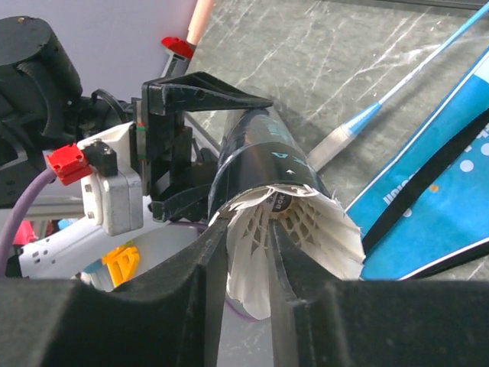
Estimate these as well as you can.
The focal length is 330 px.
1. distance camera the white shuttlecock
170 mm
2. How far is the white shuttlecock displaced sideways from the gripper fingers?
Right 38 mm
